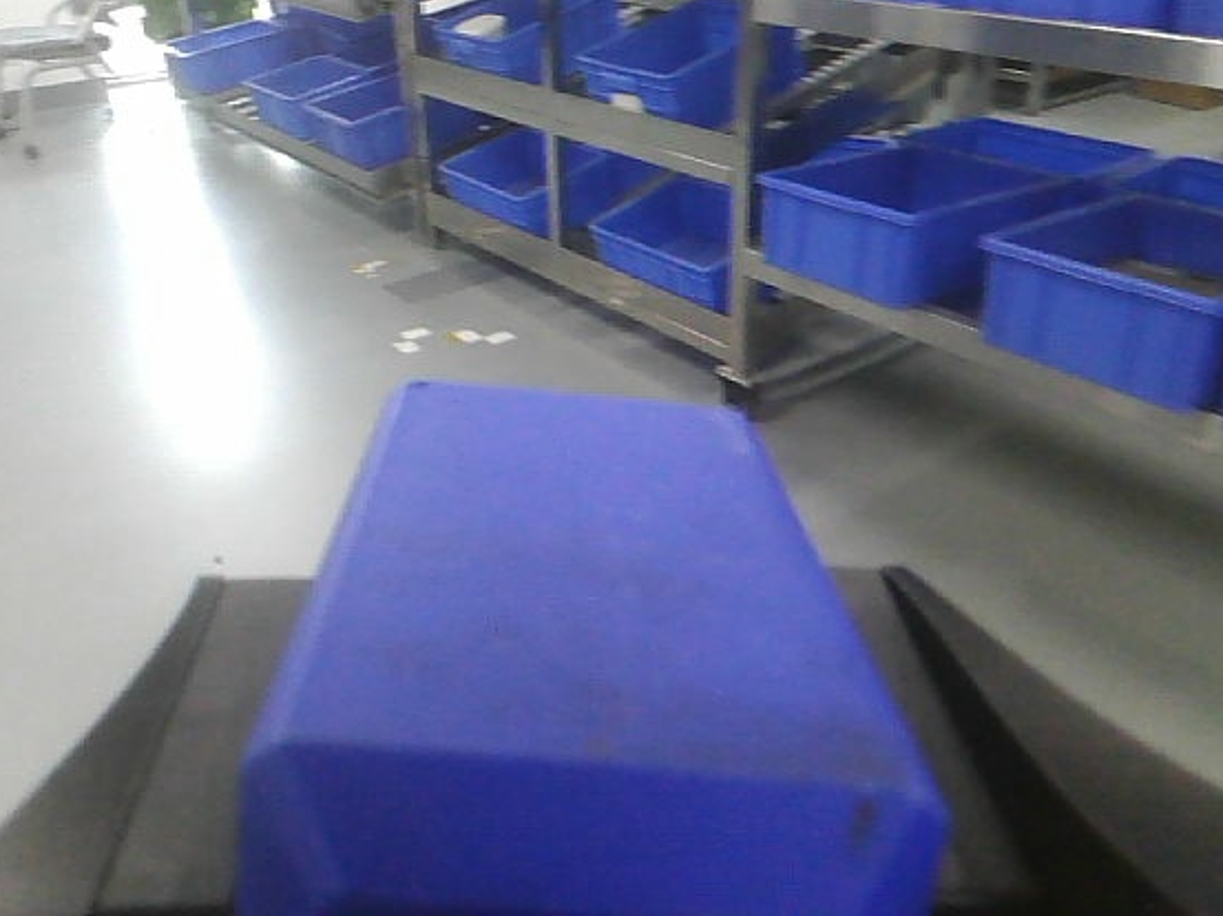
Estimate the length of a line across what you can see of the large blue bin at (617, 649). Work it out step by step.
Real span: about 4.3 cm
Opposite edges: (288, 649), (865, 649)
Span in the image = 865 - 288 = 577 px
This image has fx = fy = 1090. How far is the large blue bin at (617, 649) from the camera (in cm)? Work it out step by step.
Distance from the camera = focal length * real span / span in the image = 1090 * 4.3 / 577 = 8.1 cm
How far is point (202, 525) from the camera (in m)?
1.95
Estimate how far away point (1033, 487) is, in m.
1.98
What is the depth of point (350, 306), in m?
2.85
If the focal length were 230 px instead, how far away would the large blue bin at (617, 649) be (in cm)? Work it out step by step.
Distance from the camera = focal length * real span / span in the image = 230 * 4.3 / 577 = 1.7 cm
